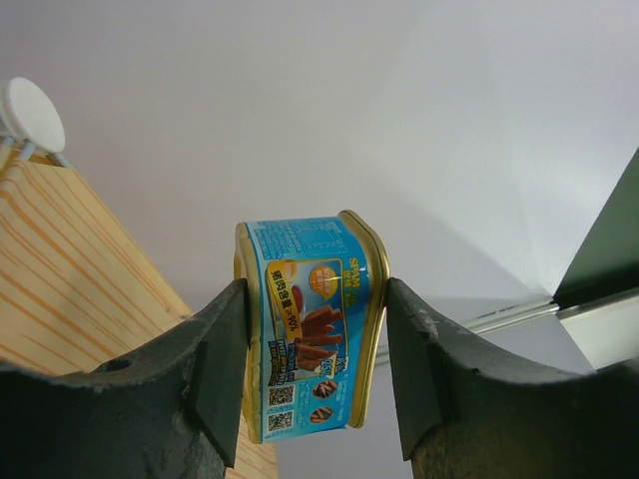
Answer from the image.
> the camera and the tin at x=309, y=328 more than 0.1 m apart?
Yes
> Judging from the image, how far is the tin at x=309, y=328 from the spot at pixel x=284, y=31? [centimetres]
27.5 cm
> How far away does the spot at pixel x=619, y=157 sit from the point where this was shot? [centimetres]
57.4 cm
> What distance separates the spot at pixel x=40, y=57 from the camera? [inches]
11.5 in
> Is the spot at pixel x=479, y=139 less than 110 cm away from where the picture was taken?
Yes
